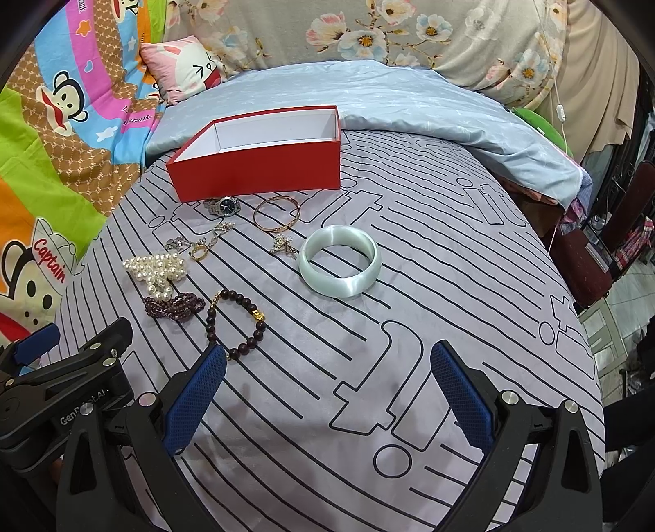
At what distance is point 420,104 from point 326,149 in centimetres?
44.3

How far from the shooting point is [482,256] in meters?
0.235

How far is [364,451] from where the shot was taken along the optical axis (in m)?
0.137

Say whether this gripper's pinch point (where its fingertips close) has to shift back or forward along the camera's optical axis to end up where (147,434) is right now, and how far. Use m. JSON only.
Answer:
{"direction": "back", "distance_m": 0.082}

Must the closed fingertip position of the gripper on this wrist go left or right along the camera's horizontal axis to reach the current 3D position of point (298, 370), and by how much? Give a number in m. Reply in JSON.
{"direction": "left", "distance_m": 0.023}

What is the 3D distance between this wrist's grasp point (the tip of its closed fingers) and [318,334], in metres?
0.066

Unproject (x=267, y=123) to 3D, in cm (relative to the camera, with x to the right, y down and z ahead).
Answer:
(-11.0, -27.3, 38.8)

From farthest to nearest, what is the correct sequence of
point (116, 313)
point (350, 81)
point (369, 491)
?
point (350, 81) → point (116, 313) → point (369, 491)

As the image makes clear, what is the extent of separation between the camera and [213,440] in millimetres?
139

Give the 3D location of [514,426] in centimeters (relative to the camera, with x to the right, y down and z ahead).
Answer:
(5.4, 4.4, 4.9)

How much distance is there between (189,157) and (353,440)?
0.408m

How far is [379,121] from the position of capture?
1.370 ft

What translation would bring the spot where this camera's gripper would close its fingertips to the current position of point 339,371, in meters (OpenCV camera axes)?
(0.007, 0.033, 0.046)

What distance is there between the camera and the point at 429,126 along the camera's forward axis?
41.8 cm

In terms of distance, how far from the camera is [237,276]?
23.0cm

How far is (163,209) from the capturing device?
304 millimetres

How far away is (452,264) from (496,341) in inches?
3.43

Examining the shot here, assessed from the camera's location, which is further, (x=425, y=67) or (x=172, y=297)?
(x=425, y=67)

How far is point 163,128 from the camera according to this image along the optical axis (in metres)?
0.477

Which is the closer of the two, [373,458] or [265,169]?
[373,458]

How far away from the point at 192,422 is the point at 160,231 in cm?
28.6

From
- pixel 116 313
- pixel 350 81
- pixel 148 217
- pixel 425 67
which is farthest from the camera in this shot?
pixel 425 67

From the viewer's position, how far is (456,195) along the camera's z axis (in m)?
0.298

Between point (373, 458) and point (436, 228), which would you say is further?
point (436, 228)

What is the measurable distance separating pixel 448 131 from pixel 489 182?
16.8 centimetres

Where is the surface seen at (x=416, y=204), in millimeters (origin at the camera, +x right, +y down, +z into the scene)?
(106, -87, 288)

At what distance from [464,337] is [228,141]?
0.484m
